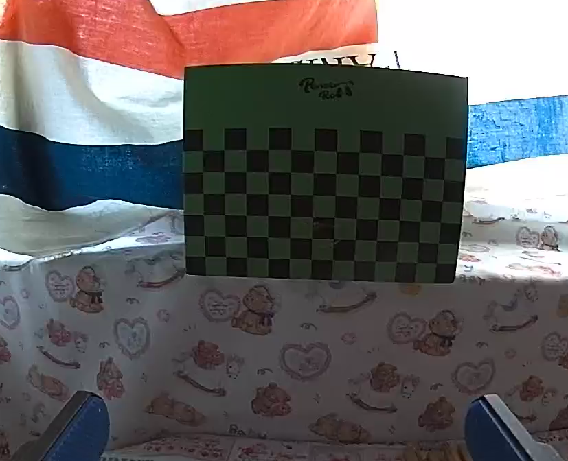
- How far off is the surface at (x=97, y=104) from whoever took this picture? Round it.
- 0.30 meters
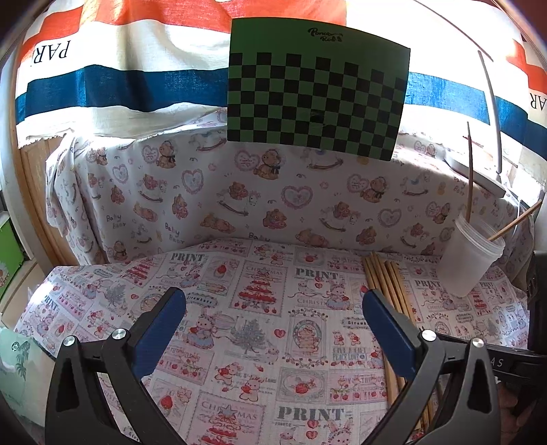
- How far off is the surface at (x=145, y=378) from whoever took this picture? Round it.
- 0.13 meters
